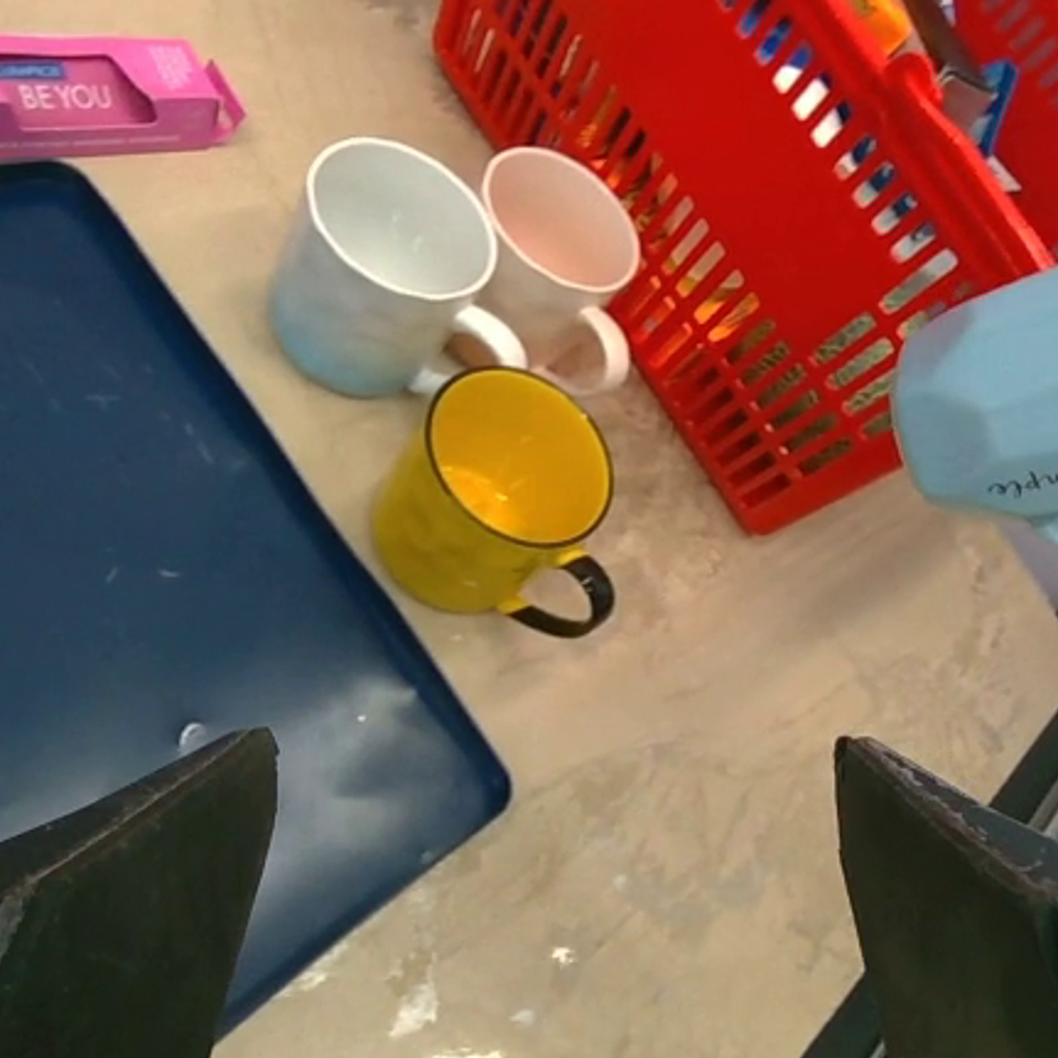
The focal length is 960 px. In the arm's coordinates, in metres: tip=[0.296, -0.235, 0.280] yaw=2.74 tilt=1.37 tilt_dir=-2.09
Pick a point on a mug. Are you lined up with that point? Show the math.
Mug: pixel (494, 497)
Spot straight below the gripper: (238, 963)
Offset right in the image ≈ 0.083 m
Offset up in the image ≈ 0.223 m
Image right, in the arm's axes = (cos(yaw), sin(yaw)) = (cos(2.74), sin(2.74)) = (-0.920, 0.391)
Image up, in the arm's axes = (-sin(yaw), cos(yaw)) = (-0.391, -0.920)
Move = offset right × image right + offset up × image up = 0.083 × (-0.920, 0.391) + 0.223 × (-0.391, -0.920) = (-0.164, -0.173) m
Goal = tip + move = (0.296, -0.235) + (-0.164, -0.173) = (0.132, -0.408) m
Length of the move = √((-0.164)² + (-0.173)²) = 0.238 m
Lined up (within 0.02 m)? 0.238 ≥ 0.02, so no
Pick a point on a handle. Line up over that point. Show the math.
Handle: pixel (575, 563)
Spot straight below the gripper: (238, 963)
Offset right in the image ≈ 0.099 m
Offset up in the image ≈ 0.158 m
Image right, in the arm's axes = (cos(yaw), sin(yaw)) = (cos(2.74), sin(2.74)) = (-0.920, 0.391)
Image up, in the arm's axes = (-sin(yaw), cos(yaw)) = (-0.391, -0.920)
Move = offset right × image right + offset up × image up = 0.099 × (-0.920, 0.391) + 0.158 × (-0.391, -0.920) = (-0.153, -0.107) m
Goal = tip + move = (0.296, -0.235) + (-0.153, -0.107) = (0.143, -0.342) m
Length of the move = √((-0.153)² + (-0.107)²) = 0.187 m
Lined up before the move (within 0.02 m)? 0.187 ≥ 0.02, so no
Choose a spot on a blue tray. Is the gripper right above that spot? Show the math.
Blue tray: pixel (74, 563)
Spot straight below the gripper: (238, 963)
Offset right in the image ≈ -0.088 m
Offset up in the image ≈ 0.144 m
Image right, in the arm's axes = (cos(yaw), sin(yaw)) = (cos(2.74), sin(2.74)) = (-0.920, 0.391)
Image up, in the arm's axes = (-sin(yaw), cos(yaw)) = (-0.391, -0.920)
Move = offset right × image right + offset up × image up = -0.088 × (-0.920, 0.391) + 0.144 × (-0.391, -0.920) = (0.025, -0.167) m
Goal = tip + move = (0.296, -0.235) + (0.025, -0.167) = (0.321, -0.402) m
Length of the move = √(0.025² + (-0.167)²) = 0.169 m
Lined up (within 0.02 m)? 0.169 ≥ 0.02, so no
